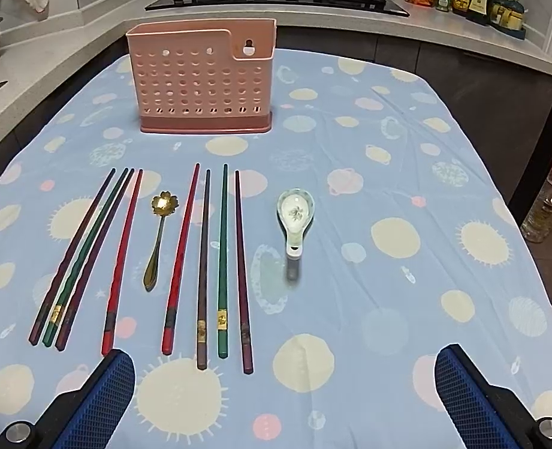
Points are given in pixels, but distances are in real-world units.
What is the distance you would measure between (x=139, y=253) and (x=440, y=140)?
0.44m

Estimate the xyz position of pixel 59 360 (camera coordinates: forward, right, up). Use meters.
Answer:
(0.248, -0.176, -0.106)

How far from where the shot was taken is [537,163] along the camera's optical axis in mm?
1083

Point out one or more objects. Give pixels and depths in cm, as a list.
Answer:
- blue spotted cloth [434, 266]: 33.2 cm
- white ceramic spoon [298, 219]: 36.7 cm
- gold flower-headed spoon [159, 239]: 34.7 cm
- pink perforated utensil holder [204, 78]: 43.4 cm

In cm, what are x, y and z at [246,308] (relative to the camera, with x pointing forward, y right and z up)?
(29.3, -2.4, -6.7)

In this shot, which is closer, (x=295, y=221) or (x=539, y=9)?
(x=295, y=221)

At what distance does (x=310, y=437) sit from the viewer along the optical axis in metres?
0.22

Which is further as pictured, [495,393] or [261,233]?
[261,233]

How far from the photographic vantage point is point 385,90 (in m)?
0.62

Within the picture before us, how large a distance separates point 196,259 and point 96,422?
0.828 ft

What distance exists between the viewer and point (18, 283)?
0.987ft

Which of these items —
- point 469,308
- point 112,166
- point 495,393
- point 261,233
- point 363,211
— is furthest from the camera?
point 112,166

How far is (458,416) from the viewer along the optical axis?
0.09 metres

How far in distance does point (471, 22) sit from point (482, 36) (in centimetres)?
23.2

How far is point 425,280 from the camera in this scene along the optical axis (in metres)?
0.32

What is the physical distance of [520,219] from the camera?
128.5 cm

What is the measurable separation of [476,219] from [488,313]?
0.13 meters

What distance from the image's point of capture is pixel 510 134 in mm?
1016
